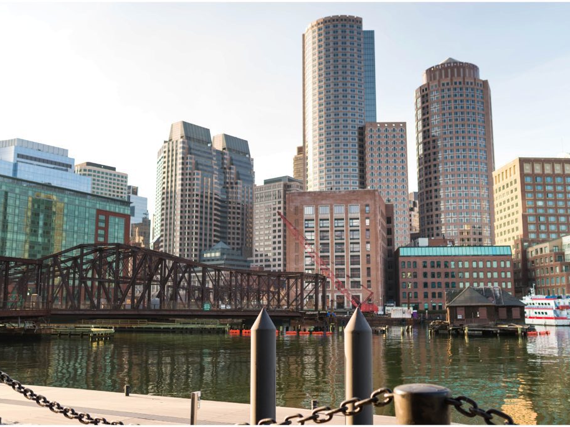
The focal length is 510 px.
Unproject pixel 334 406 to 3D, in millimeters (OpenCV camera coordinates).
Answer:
(2832, 11007, 29176)

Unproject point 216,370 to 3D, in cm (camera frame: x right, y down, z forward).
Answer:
(-645, 1478, 4838)

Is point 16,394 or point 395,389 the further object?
point 16,394

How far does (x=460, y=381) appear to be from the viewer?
132 feet

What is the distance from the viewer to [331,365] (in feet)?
169

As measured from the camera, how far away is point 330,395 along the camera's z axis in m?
33.6

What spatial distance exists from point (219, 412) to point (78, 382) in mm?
24523

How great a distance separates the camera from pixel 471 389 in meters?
36.2

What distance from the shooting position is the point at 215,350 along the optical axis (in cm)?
7126

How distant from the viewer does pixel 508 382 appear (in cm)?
3949

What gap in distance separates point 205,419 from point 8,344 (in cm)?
7424

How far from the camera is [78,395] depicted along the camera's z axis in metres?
24.4

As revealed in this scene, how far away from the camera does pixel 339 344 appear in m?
79.3

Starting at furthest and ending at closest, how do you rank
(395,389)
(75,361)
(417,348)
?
(417,348)
(75,361)
(395,389)

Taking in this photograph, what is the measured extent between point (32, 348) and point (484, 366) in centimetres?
5846

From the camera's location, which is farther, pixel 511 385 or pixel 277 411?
pixel 511 385

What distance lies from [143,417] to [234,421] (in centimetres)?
318

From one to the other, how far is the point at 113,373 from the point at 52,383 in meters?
6.83

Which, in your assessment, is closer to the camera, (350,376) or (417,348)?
(350,376)

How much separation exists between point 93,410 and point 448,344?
217 ft

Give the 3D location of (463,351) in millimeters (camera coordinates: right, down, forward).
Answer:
(22523, 17558, 64886)

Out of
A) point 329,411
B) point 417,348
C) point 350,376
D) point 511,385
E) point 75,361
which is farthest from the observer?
point 417,348

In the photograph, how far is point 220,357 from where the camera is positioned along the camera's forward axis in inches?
2373
